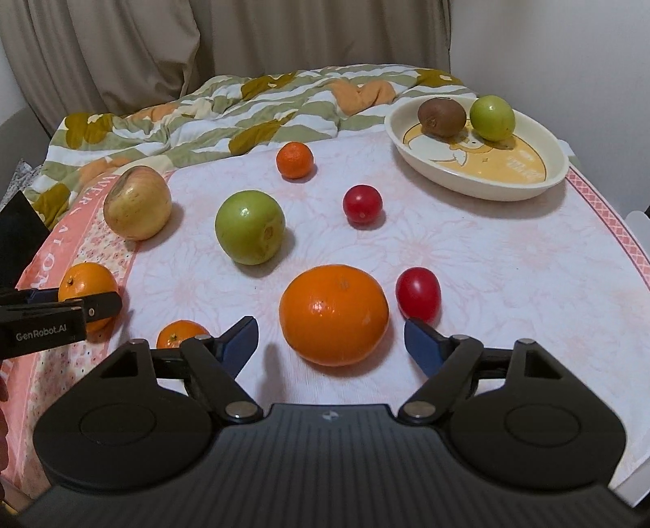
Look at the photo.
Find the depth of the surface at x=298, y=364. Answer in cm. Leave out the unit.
16.9

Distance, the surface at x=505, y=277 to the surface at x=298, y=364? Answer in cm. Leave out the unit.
15.2

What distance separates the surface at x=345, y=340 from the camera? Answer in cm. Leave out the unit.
14.5

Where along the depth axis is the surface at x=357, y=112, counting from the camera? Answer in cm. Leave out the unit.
80.4

